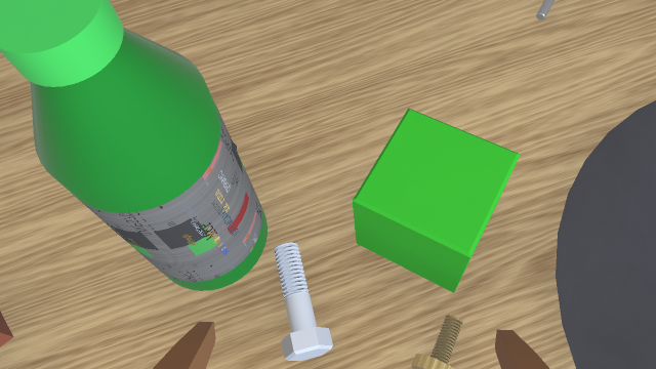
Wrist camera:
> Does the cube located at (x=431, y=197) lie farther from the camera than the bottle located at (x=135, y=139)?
Yep
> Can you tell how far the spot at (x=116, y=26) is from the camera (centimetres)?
14.3 centimetres
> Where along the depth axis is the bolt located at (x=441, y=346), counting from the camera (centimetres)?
22.6 centimetres
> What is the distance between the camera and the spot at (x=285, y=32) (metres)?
0.329 metres
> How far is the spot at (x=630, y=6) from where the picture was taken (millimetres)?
316 millimetres
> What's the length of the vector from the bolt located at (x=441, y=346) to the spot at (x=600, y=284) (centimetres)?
7.4 centimetres
